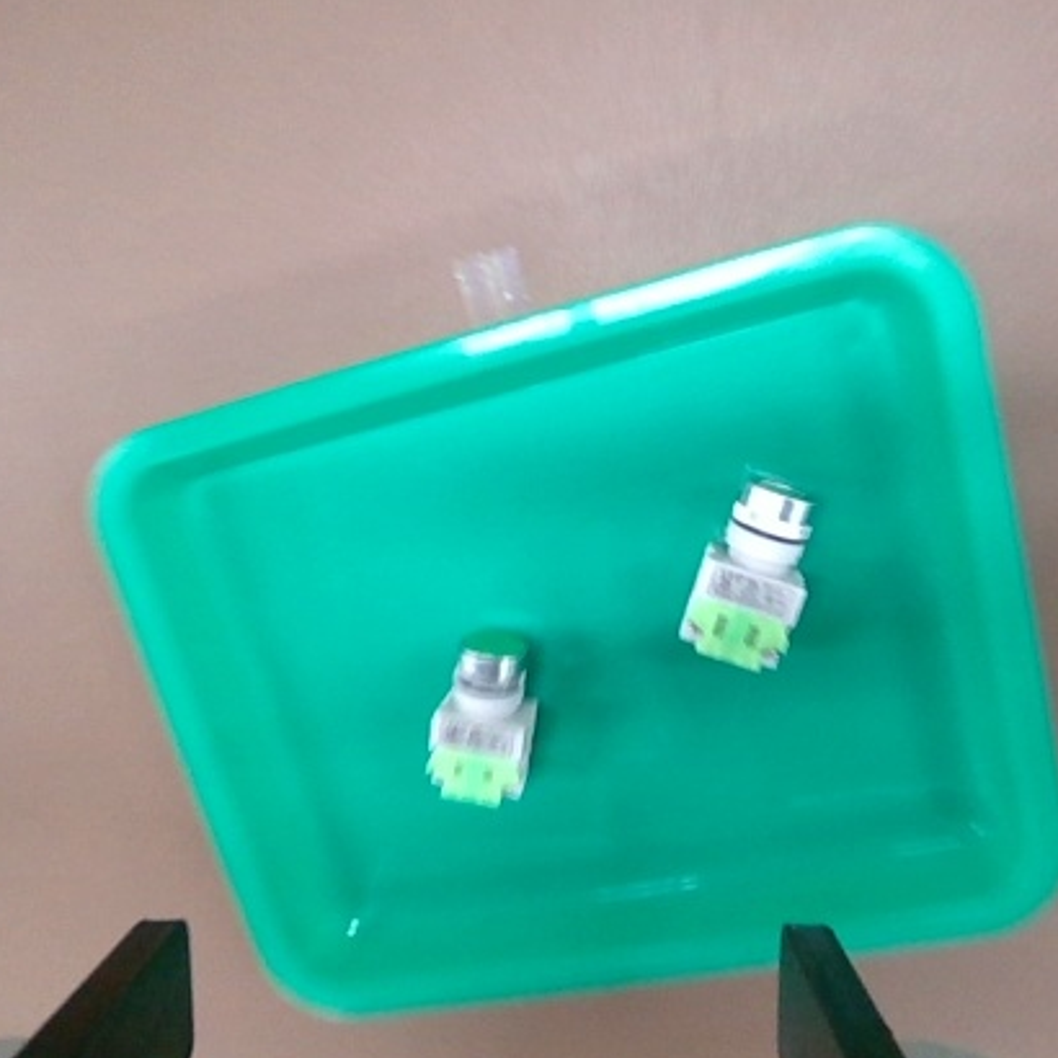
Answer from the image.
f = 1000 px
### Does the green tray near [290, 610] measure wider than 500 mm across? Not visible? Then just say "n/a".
no

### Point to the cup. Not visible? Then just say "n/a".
n/a

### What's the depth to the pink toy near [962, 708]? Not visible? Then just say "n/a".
n/a

